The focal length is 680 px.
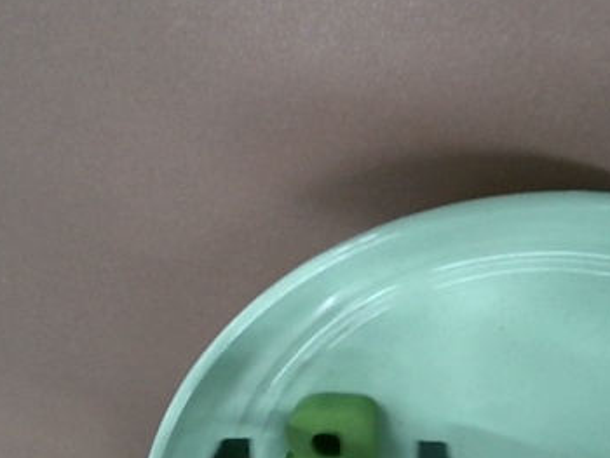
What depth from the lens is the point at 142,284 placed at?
0.18 m

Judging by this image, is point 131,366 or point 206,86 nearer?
point 206,86

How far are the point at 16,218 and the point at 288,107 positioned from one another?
0.262 feet

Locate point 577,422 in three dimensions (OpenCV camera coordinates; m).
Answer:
(0.066, 0.047, 0.157)

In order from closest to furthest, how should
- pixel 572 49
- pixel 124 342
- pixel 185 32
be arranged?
1. pixel 572 49
2. pixel 185 32
3. pixel 124 342

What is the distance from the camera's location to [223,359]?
0.502 feet

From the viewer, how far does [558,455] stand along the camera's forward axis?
0.524 feet

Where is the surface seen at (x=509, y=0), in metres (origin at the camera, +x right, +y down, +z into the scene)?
(0.044, -0.049, 0.144)

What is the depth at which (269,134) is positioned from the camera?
0.536 ft

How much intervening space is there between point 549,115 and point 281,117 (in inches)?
2.43

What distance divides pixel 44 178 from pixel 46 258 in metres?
0.02

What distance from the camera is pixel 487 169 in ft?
0.50

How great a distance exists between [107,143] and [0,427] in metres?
0.09

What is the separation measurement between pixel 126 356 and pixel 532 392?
0.350 feet

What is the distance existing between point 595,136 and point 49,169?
0.13m

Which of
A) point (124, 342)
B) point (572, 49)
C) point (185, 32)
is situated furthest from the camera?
point (124, 342)

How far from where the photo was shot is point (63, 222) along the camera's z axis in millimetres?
182

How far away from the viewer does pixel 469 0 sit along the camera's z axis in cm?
14.6

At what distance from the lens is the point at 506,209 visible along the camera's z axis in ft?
0.42

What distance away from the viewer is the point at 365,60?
0.505ft

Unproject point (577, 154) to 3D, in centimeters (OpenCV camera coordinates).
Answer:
(6.1, -1.7, 14.7)

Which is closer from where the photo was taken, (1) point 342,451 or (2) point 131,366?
(1) point 342,451

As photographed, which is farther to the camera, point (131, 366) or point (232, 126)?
point (131, 366)
